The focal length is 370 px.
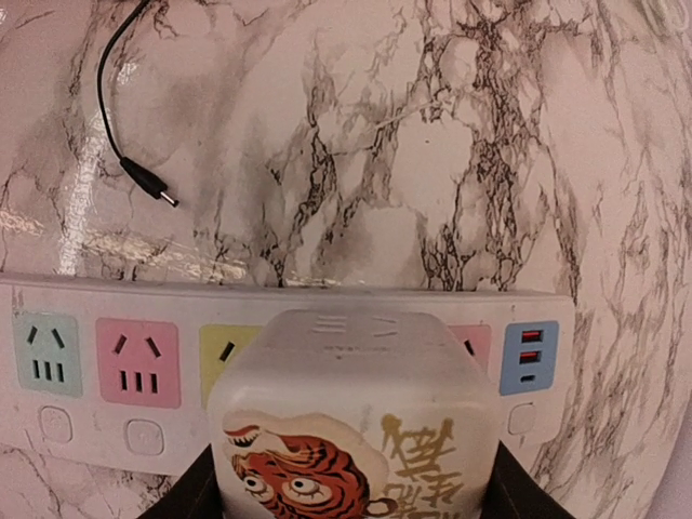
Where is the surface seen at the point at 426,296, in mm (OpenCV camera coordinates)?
(35, 16, 143)

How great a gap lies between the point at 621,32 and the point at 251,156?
0.329 meters

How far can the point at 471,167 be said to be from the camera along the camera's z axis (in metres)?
0.182

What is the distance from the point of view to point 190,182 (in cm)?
15.6

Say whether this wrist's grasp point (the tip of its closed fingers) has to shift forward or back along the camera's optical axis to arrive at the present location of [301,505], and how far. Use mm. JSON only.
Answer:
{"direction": "back", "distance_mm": 33}

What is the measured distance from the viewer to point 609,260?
0.203 m

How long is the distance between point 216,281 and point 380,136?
10.1cm

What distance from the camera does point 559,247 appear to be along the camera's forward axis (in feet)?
0.633

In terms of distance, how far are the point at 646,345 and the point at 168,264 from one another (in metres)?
0.323

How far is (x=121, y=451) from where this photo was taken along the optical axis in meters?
0.119

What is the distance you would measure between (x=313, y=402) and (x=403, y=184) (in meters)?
0.134

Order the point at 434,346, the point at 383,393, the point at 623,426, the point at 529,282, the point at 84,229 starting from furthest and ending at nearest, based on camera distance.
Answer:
the point at 623,426 > the point at 529,282 > the point at 84,229 > the point at 434,346 > the point at 383,393

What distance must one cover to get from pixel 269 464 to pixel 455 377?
0.038 meters

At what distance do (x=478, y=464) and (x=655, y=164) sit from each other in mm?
302

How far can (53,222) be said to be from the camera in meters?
0.142

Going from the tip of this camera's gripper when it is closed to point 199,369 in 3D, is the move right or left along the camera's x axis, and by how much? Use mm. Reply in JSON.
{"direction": "left", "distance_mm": 52}

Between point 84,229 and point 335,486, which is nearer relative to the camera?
point 335,486

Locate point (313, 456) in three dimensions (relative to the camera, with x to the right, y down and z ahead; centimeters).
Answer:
(-0.4, 3.6, 6.1)

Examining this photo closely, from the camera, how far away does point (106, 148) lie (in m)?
0.147

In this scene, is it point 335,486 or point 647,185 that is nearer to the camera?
point 335,486

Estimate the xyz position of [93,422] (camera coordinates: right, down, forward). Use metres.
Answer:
(-0.097, 0.066, 0.117)

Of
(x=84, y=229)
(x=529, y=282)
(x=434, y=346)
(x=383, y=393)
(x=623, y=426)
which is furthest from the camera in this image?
(x=623, y=426)

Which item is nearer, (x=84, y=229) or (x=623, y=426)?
(x=84, y=229)

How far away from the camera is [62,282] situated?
118mm

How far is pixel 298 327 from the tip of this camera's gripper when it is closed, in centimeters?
3.5

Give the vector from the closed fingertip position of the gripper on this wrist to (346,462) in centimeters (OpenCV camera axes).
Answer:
(0.1, -1.5, -3.3)

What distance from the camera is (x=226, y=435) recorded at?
0.202ft
